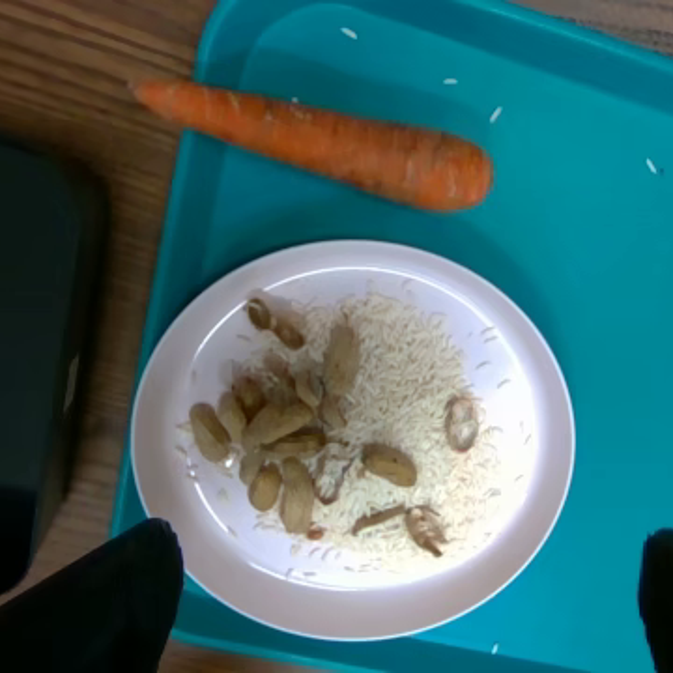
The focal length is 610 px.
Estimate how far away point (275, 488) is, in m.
0.265
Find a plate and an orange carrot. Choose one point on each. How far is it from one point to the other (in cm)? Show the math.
Plate: at (305, 587), depth ≈ 28.9 cm
Orange carrot: at (414, 165), depth ≈ 21.7 cm
Gap across the image ≈ 18.8 cm
Depth gap = 28.9 - 21.7 = 7.2 cm
Distance = sqrt(gap across the image^2 + depth gap^2) = sqrt(18.8^2 + 7.2^2) = 20.1 cm
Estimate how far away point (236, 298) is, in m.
0.244
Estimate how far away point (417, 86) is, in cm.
23.5
